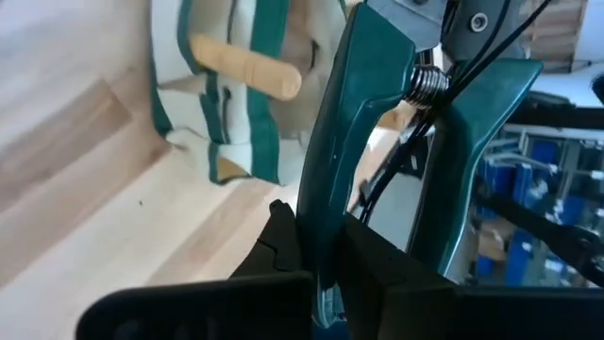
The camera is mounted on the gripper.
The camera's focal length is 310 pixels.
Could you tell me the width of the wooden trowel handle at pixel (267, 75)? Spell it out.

Sixteen millimetres.

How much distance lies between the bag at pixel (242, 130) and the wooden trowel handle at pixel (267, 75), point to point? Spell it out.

Sixty-two millimetres.

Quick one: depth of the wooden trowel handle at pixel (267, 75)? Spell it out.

One hundred forty-nine millimetres.

